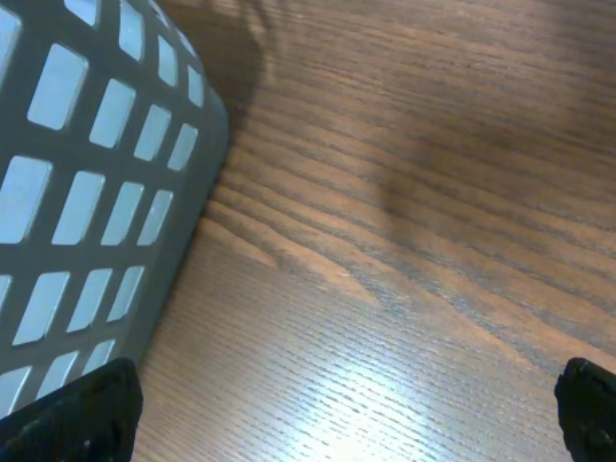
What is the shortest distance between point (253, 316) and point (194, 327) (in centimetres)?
3.5

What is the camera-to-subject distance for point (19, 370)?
15.3cm

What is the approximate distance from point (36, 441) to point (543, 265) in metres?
0.192

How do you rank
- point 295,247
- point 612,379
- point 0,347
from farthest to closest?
point 295,247
point 0,347
point 612,379

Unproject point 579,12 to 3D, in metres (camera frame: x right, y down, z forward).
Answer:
(0.128, -0.103, 0.193)

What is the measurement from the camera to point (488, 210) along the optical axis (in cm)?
19.9

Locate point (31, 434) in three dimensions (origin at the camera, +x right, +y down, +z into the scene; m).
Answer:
(-0.044, 0.032, 0.072)

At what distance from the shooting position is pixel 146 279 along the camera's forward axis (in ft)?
0.685

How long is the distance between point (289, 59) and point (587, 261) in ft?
0.591

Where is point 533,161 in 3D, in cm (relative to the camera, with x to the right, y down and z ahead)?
(10.5, -3.3, 19.5)

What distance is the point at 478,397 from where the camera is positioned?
193mm

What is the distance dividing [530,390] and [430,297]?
2.36 inches

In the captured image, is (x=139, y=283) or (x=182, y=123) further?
(x=139, y=283)

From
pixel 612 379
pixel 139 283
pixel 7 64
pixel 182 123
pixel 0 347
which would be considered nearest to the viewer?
pixel 612 379

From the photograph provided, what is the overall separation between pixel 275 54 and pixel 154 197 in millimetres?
110

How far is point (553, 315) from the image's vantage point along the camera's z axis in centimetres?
18.7

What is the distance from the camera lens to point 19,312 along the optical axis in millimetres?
141

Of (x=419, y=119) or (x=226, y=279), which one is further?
(x=226, y=279)

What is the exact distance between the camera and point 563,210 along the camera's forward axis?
0.620 ft

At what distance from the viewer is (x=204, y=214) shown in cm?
24.6

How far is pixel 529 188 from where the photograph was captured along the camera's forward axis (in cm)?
19.4

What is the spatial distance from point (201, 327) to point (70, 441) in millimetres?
161

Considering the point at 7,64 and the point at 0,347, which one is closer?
the point at 7,64
